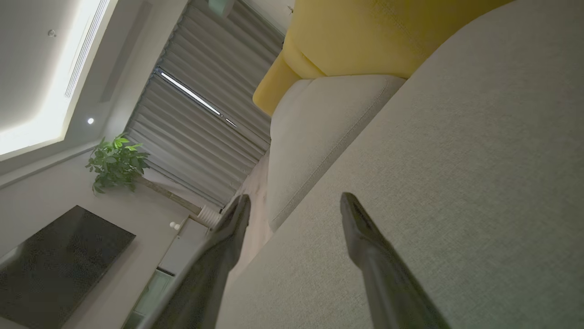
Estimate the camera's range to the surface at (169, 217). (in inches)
128.9 inches
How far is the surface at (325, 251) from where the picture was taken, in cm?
28.3 centimetres
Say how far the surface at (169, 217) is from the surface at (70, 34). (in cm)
235.4 centimetres
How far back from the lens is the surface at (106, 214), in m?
2.677 metres
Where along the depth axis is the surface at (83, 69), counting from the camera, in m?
2.385 metres
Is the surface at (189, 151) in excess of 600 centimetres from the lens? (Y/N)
N
